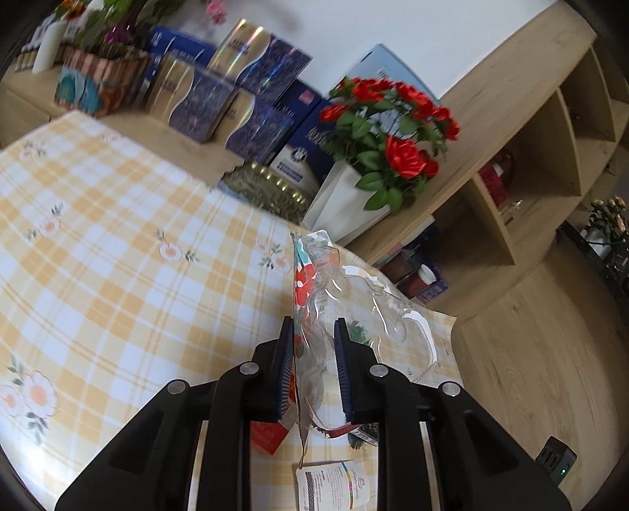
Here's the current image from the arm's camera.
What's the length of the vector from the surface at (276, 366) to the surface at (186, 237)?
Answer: I get 26.3cm.
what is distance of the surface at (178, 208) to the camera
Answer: The camera is 30.2cm from the surface at (178, 208).
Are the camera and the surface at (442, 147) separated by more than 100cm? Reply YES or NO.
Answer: NO
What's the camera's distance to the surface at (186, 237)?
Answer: Looks like 28.5cm.
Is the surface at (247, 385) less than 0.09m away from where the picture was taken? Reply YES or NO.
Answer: YES
